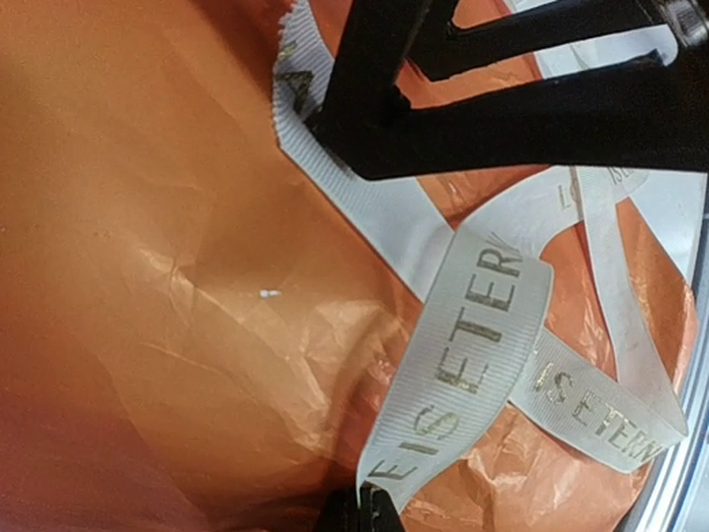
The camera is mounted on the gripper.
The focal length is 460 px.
<question>Is the camera more than 8 centimetres away from the point at (491, 463)? Return JSON.</question>
<answer>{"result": true}</answer>
<question>How far off is the point at (169, 126) from whoever took this picture, in cm? Return JSON.</question>
<answer>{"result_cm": 8.2}</answer>
<question>Is the point at (600, 355) farther from the camera than the point at (158, 498), or is it the other way around? Return JSON.</question>
<answer>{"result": "point at (600, 355)"}</answer>
<question>What distance separates the point at (47, 467) from the camera, in cm? Return JSON.</question>
<answer>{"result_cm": 7.0}</answer>
<question>distance camera the point at (306, 478)
Use cm. Return JSON.</question>
<answer>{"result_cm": 9.0}</answer>
